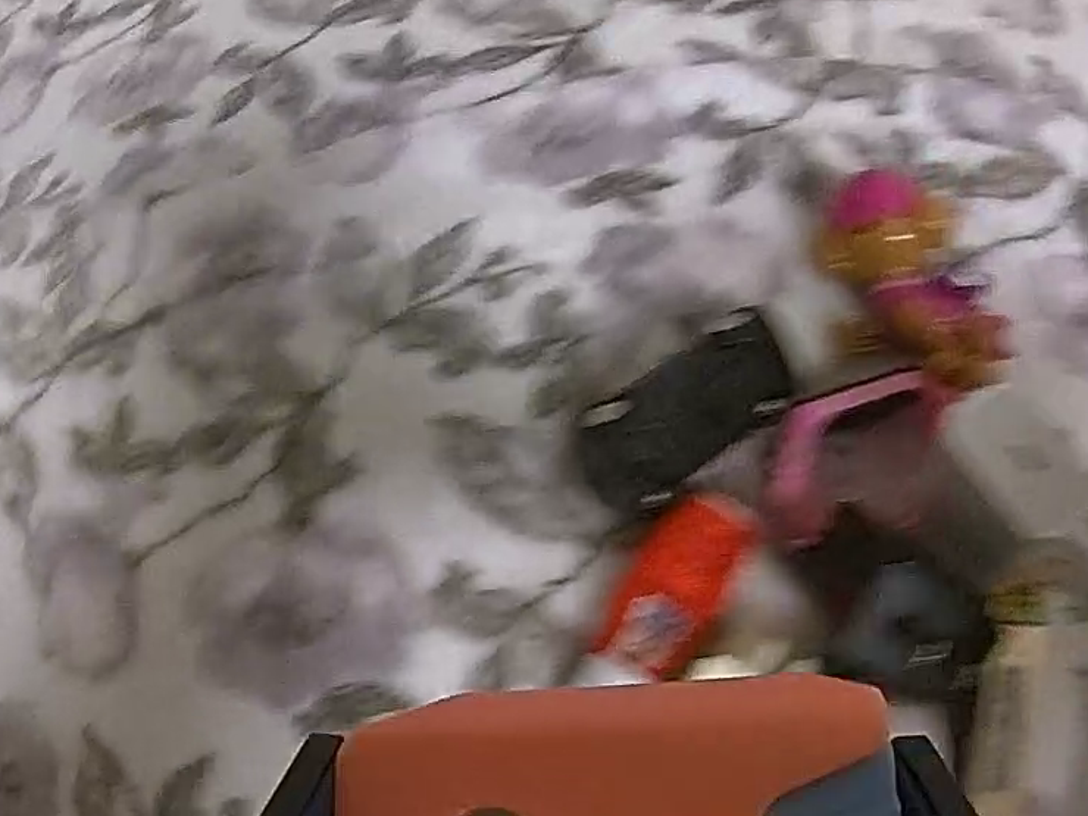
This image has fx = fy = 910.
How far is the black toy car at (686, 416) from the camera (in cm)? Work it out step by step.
Physical span ≈ 6.9 cm
Endpoints: (587, 483), (782, 352)
Span in pixels = √((782 - 587)² + (483 - 352)²) = 235 px
Distance = focal length · physical span / span in pixels = 910 · 6.9 / 235 = 26.7 cm
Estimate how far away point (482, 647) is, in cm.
25.9
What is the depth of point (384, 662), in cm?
25.8
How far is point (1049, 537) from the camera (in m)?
0.266
